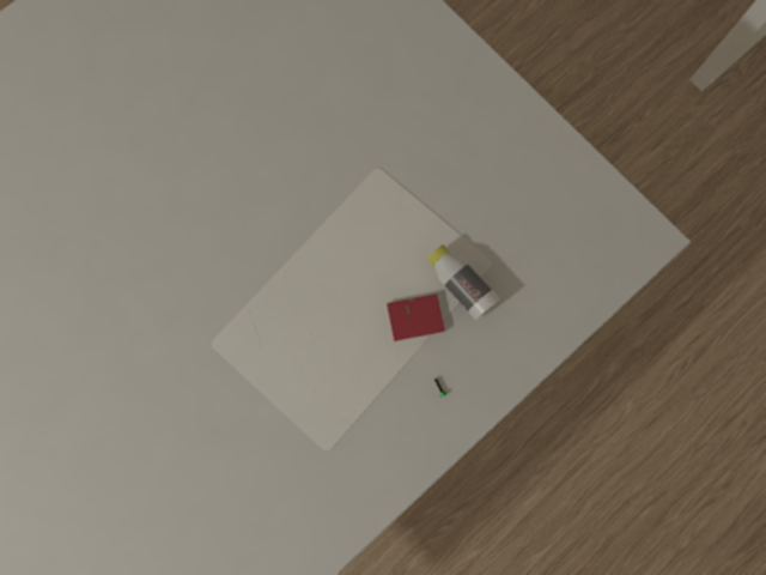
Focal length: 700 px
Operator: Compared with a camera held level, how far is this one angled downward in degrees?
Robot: 77
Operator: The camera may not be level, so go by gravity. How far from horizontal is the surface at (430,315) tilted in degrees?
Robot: 0
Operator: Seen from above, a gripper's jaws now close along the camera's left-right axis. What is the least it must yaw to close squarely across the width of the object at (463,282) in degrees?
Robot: 41
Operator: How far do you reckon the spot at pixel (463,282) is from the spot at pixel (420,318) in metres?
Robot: 0.08
